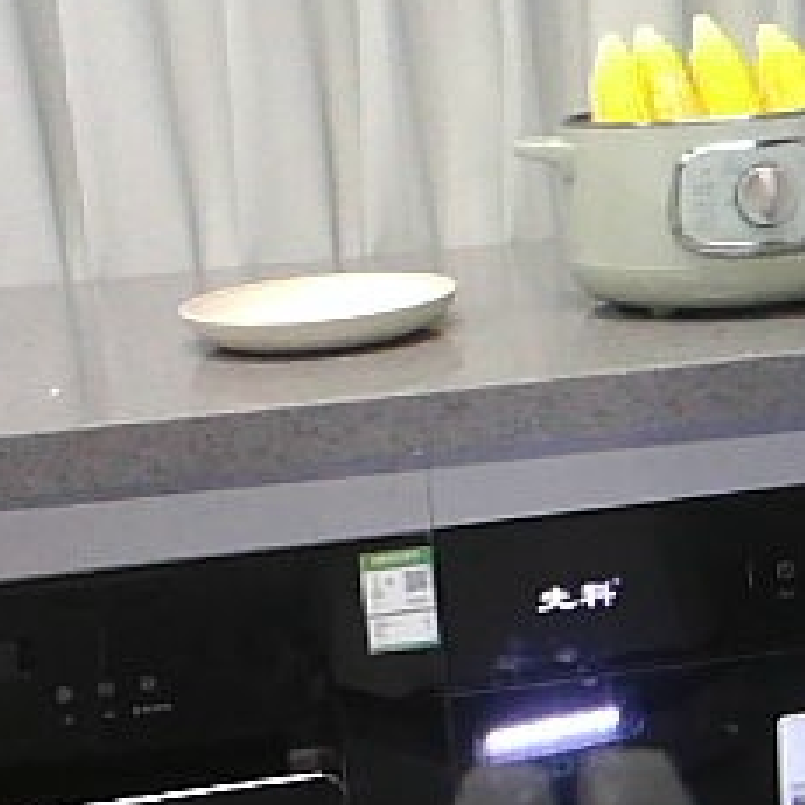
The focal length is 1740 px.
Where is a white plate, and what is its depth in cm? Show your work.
Position in the image: (267, 320)
Edges: (187, 321), (449, 302)
Size in the image = √((449 - 187)² + (321 - 302)²) = 263 px
Physical size ≈ 17.8 cm
Depth = focal length · physical size / size in the image = 1740 · 17.8 / 263 = 117.8 cm
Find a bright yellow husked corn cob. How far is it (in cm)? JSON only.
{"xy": [789, 78], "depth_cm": 129.9}
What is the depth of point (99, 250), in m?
1.62
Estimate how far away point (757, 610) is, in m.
1.11
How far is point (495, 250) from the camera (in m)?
1.65
